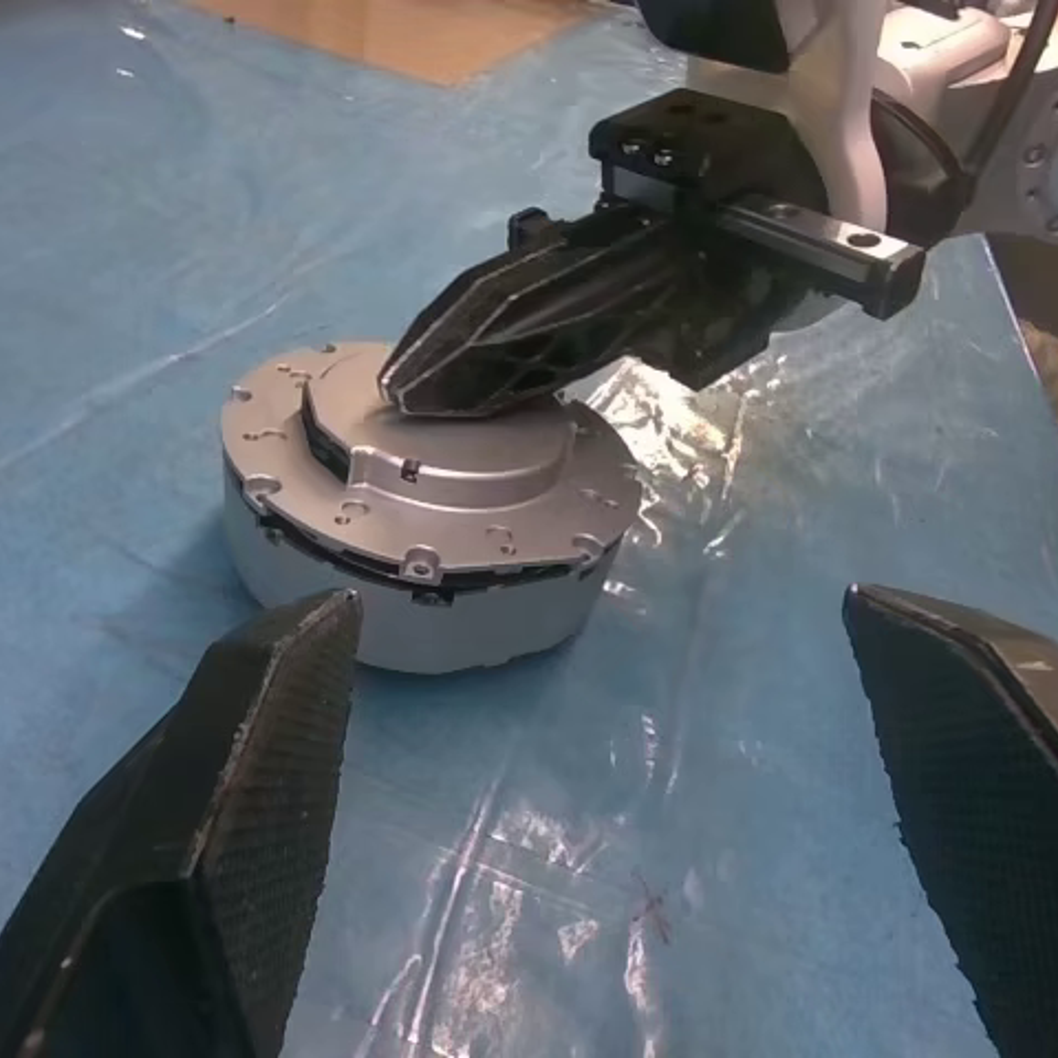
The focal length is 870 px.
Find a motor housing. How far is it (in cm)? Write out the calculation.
Pixel: (395, 605)
Edge pixels: (224, 459), (606, 573)
Size in pixels = sqrt((606 - 224)**2 + (573 - 459)**2) = 399 px
Real size ~ 8.3 cm
Distance from the camera = focal length * real size / size in pixels = 870 * 8.3 / 399 = 18.1 cm
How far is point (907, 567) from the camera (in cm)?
25.3
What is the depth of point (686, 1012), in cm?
14.5
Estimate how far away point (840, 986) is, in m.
0.153
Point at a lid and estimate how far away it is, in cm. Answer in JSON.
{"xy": [428, 474], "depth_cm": 17.1}
